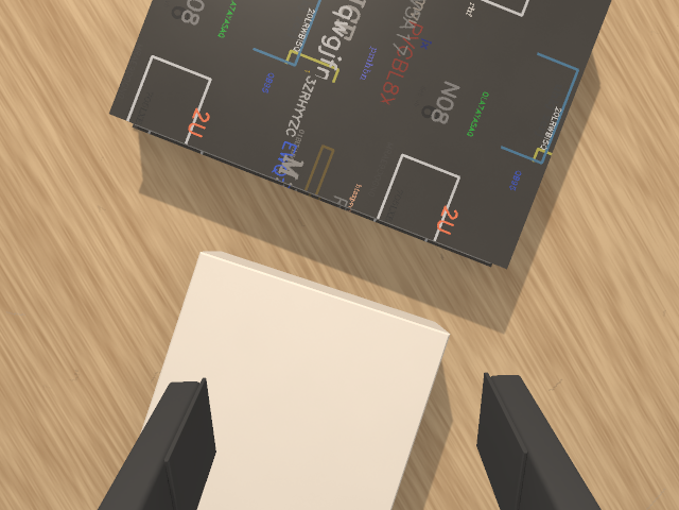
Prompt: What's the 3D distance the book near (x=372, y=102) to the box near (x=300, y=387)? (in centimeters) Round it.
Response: 14 cm

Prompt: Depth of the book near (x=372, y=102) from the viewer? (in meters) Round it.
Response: 0.23 m

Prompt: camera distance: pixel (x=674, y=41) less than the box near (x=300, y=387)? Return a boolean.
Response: False

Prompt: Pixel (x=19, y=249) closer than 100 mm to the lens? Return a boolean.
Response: False

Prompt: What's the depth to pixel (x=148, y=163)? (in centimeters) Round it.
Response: 25 cm

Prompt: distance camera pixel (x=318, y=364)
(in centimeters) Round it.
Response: 22 cm

